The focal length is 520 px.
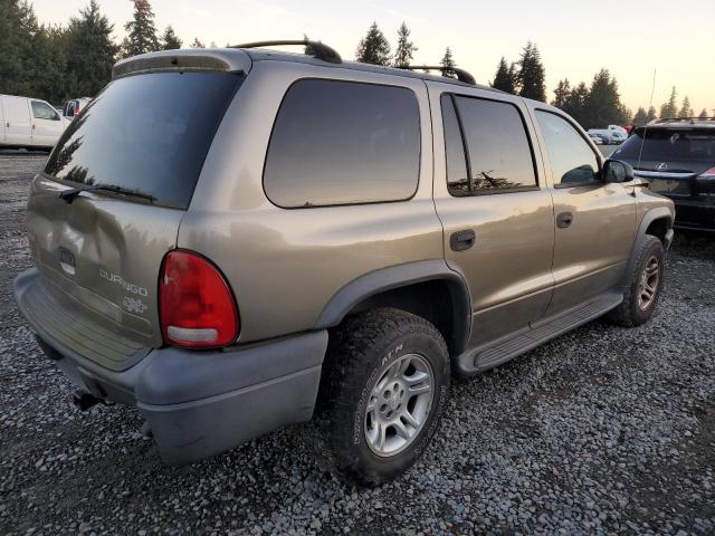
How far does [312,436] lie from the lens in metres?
2.18

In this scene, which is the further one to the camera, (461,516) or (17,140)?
(17,140)

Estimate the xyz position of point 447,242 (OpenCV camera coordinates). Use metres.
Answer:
(0.42, -0.12, 2.42)

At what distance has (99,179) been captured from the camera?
7.07 feet

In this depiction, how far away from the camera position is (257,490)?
230 centimetres

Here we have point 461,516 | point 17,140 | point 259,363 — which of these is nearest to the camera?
point 259,363

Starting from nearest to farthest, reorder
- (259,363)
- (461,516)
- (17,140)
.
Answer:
(259,363)
(461,516)
(17,140)

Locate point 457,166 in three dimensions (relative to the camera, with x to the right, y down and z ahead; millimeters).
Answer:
(496, -501, 2588)

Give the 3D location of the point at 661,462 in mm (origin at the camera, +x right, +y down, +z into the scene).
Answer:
(1499, 960, 2570)

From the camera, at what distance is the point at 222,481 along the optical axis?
2346 millimetres

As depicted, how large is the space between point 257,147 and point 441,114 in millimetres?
1083

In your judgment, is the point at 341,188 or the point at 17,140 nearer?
the point at 341,188

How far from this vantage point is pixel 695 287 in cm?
553

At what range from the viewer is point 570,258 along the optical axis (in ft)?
10.9

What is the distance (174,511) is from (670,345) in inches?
144

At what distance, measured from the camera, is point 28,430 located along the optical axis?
104 inches

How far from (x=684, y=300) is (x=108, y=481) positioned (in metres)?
5.14

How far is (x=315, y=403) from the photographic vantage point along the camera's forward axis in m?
2.10

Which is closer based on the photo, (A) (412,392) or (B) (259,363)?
(B) (259,363)

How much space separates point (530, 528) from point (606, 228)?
2244mm

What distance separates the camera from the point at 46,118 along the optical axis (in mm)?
17094

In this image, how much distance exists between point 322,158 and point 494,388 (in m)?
1.96

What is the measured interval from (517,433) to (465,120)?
5.50ft
